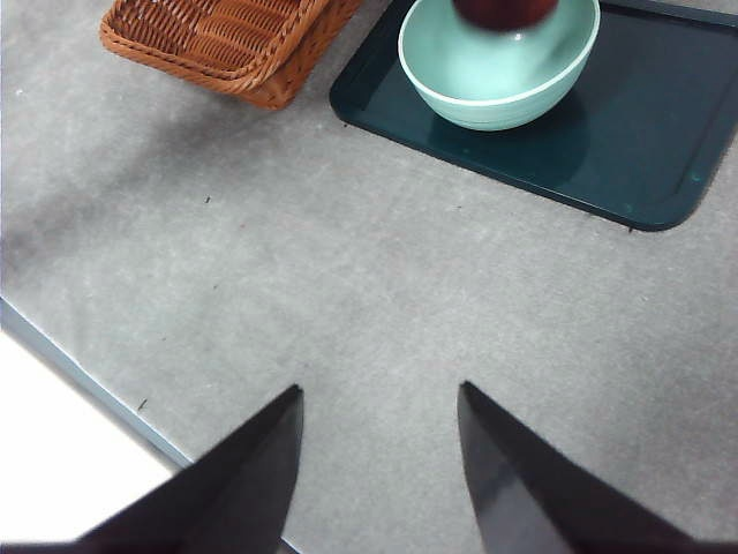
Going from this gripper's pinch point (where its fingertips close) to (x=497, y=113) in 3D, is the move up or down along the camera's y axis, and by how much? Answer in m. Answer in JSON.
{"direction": "up", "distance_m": 0.125}

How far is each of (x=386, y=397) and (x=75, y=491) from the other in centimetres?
21.6

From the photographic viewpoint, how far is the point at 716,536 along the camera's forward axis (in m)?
0.239

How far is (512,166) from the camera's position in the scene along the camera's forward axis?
34.2 cm

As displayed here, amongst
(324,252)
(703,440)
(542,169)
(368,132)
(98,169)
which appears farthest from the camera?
(98,169)

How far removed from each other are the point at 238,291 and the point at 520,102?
0.222m

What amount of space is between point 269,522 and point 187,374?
278 mm

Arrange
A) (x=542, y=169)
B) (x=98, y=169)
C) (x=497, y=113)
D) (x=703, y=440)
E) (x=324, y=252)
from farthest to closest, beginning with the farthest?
(x=98, y=169)
(x=324, y=252)
(x=542, y=169)
(x=497, y=113)
(x=703, y=440)

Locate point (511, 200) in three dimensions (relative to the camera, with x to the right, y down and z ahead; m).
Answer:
(0.086, -0.049, 0.337)

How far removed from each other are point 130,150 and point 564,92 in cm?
35.8

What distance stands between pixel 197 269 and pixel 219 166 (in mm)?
91

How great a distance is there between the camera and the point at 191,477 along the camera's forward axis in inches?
3.22

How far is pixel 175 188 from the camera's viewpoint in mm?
424

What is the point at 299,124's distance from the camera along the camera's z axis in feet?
1.361

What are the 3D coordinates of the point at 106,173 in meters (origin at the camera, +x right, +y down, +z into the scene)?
(-0.236, -0.088, 0.454)

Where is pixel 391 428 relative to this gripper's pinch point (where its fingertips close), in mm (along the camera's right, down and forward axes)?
(7, 59, 177)

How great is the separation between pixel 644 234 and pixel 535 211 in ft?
0.206

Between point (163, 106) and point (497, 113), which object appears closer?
point (497, 113)

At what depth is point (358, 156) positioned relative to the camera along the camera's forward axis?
1.266 ft

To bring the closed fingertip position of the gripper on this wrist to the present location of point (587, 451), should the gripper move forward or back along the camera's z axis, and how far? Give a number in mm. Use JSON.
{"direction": "forward", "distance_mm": 145}

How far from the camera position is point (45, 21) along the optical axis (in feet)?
1.916

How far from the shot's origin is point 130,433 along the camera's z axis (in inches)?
13.67

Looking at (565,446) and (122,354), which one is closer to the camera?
(565,446)

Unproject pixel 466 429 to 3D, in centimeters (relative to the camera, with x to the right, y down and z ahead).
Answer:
(1.8, 3.2, 10.9)

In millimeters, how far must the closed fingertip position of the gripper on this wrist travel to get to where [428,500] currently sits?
183

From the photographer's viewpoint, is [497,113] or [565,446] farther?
[497,113]

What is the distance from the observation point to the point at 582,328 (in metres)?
0.293
